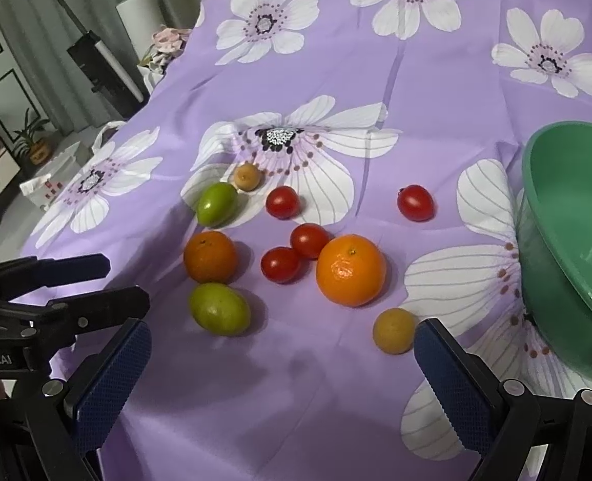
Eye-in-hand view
> Which of the surface at (297, 184) and the surface at (102, 265) is the camera farther from? Reply in plain English.
Of the two, the surface at (297, 184) and the surface at (102, 265), the farther is the surface at (297, 184).
> I'd like to know the distance between the surface at (102, 265) and the surface at (76, 218). Reply in plain English.
A straight line from the surface at (102, 265) to the surface at (76, 218) would be 22.5 centimeters long.
> how far apart the surface at (192, 104) and the surface at (368, 345)
Reply in plain English.
Straight-line distance, the surface at (192, 104) to the surface at (368, 345): 46.6 centimeters.
> For this photo, is the surface at (192, 104) or the surface at (155, 289) closer to the camera? Reply in plain English.
Of the surface at (155, 289) and the surface at (192, 104), the one nearer the lens is the surface at (155, 289).
> How far does the surface at (76, 218) lie from the point of view of this shot? Reply in plain English.
The distance from the camera to the surface at (76, 218) is 35.5 centimeters.
> distance camera the surface at (508, 311)
Reply in plain English.
Looking through the camera, the surface at (508, 311) is about 14.3 centimeters away.
> camera to the surface at (368, 345) distance pls
Reply in plain English.
The distance between the lens and the surface at (368, 345) is 18.7 centimeters.
